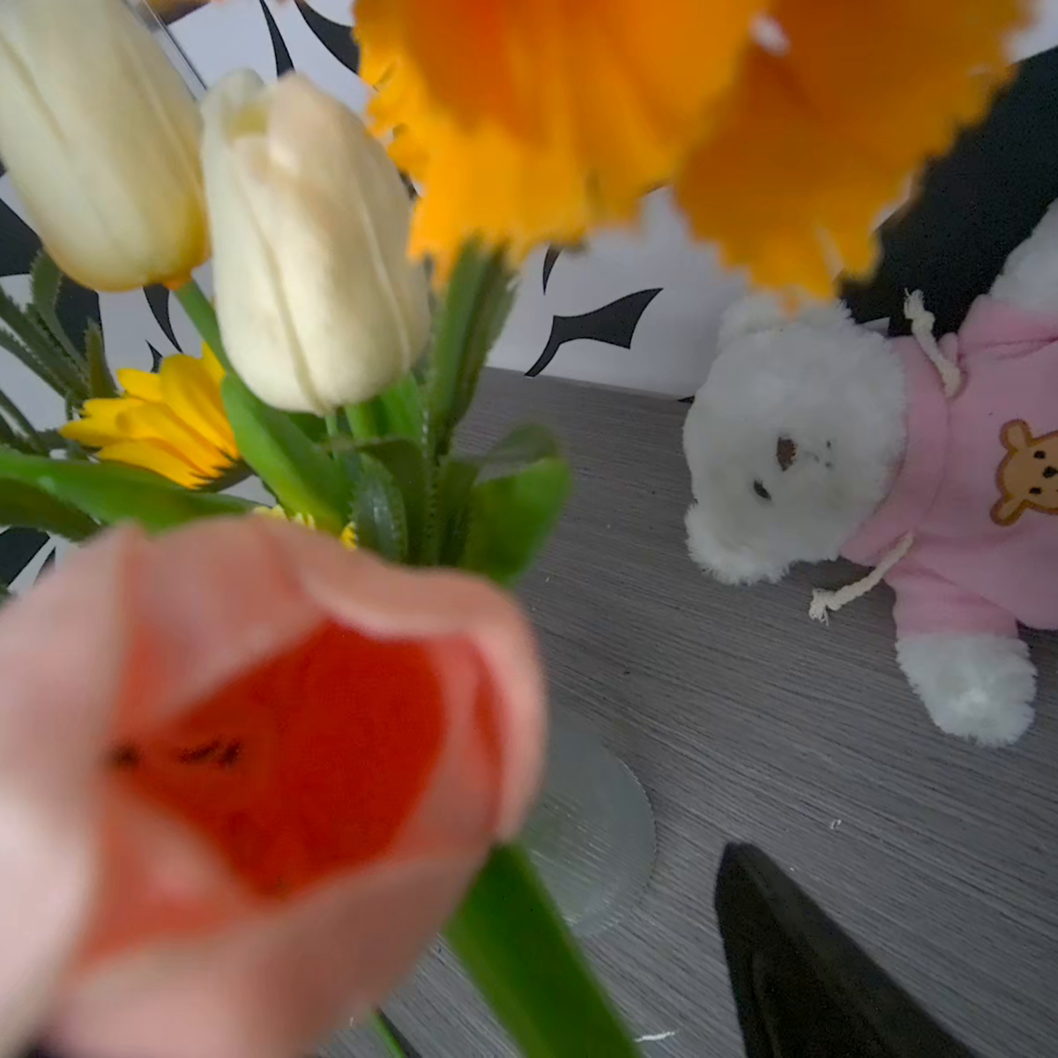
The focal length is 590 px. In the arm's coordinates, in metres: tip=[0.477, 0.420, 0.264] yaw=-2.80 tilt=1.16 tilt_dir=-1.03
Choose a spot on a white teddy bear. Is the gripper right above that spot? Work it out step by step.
White teddy bear: at (1049, 468)
Spot straight below the gripper: (716, 971)
Gap right in the picture: about 0.171 m
Gap up in the picture: about 0.147 m
Picture right, in the arm's axes = (cos(yaw), sin(yaw)) = (cos(-2.80), sin(-2.80)) = (-0.942, -0.335)
Picture up, in the arm's axes = (-sin(yaw), cos(yaw)) = (0.335, -0.942)
Move = gap right * picture right + gap up * picture up = 0.171 * (-0.942, -0.335) + 0.147 * (0.335, -0.942) = (-0.112, -0.196) m
Goal = tip + move = (0.477, 0.420) + (-0.112, -0.196) = (0.365, 0.224) m
Distance to move = sqrt((-0.112)^2 + (-0.196)^2) = 0.226 m
Lined up (within 0.02 m)? 0.226 >= 0.02, so no
